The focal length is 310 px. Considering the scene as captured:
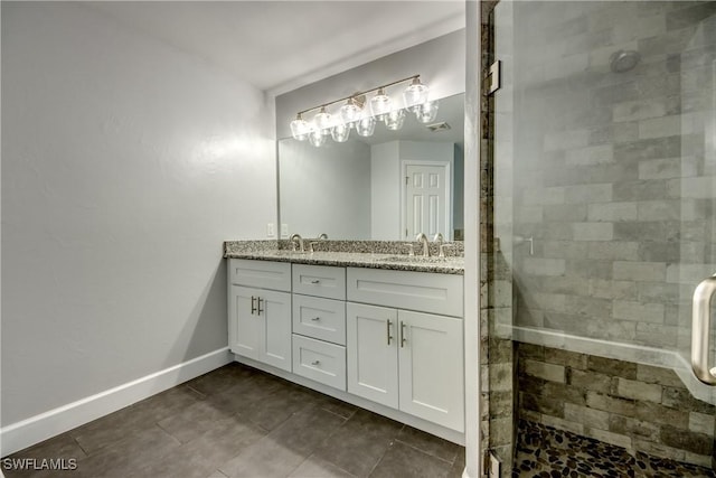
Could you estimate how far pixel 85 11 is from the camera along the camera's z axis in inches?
65.7

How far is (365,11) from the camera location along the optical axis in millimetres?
1777

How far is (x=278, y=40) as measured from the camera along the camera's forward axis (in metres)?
2.02

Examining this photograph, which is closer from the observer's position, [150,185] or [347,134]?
[150,185]

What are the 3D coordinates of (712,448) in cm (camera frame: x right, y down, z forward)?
(148, 88, 131)

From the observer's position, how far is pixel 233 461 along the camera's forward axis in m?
1.40

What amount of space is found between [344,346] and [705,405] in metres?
1.62

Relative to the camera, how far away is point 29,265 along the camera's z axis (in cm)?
151

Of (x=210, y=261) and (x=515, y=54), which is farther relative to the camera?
(x=210, y=261)

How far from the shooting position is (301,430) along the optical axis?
1.62 m

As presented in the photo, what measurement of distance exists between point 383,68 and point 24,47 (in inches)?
75.1

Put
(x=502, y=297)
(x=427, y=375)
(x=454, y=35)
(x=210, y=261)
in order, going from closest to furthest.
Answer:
(x=502, y=297) → (x=427, y=375) → (x=454, y=35) → (x=210, y=261)

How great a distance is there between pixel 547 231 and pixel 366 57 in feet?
5.43

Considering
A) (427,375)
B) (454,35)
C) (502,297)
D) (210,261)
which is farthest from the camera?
(210,261)

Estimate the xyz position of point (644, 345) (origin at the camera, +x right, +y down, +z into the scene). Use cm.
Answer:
(135, 50, 147)

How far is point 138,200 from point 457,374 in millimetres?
2029

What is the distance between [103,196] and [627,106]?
2755 millimetres

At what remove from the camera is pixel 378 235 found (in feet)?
7.50

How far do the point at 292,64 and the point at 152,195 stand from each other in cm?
133

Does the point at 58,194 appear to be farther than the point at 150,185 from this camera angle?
No

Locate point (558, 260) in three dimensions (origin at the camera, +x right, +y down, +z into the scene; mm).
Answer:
(1081, 114, 1686)

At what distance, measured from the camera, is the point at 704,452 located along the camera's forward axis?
4.35ft

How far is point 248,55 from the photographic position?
2166 millimetres
